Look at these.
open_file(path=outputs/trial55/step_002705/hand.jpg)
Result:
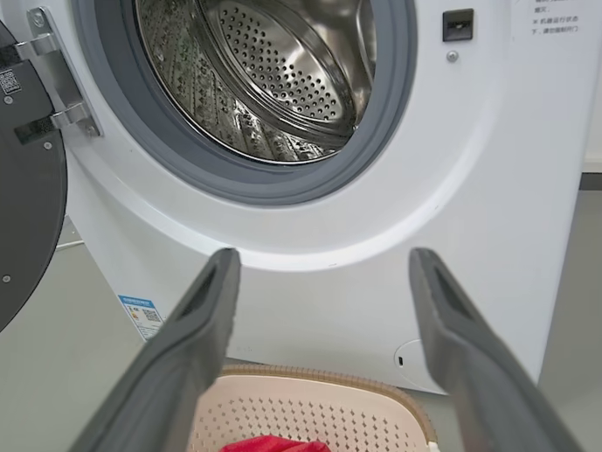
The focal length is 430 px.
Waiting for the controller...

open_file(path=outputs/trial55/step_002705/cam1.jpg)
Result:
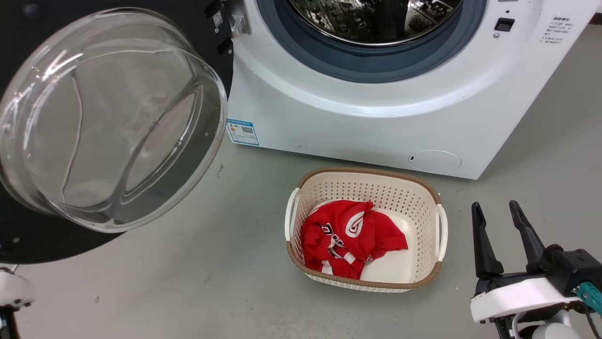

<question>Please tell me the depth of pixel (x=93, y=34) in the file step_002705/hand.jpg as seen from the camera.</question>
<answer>448mm</answer>
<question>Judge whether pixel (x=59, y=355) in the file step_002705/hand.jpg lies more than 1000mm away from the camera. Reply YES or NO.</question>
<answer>NO</answer>
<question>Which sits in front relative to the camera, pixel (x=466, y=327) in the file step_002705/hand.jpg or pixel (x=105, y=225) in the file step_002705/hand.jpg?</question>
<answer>pixel (x=466, y=327) in the file step_002705/hand.jpg</answer>
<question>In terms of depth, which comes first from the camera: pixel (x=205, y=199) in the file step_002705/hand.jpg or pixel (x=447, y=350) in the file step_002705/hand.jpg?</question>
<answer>pixel (x=447, y=350) in the file step_002705/hand.jpg</answer>
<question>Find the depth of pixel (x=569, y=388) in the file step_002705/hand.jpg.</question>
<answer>566mm</answer>
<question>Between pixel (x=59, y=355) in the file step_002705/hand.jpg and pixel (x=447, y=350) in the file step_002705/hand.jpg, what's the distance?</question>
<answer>920mm</answer>
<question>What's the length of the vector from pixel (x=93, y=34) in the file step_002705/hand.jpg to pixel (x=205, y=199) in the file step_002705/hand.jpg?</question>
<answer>204mm</answer>
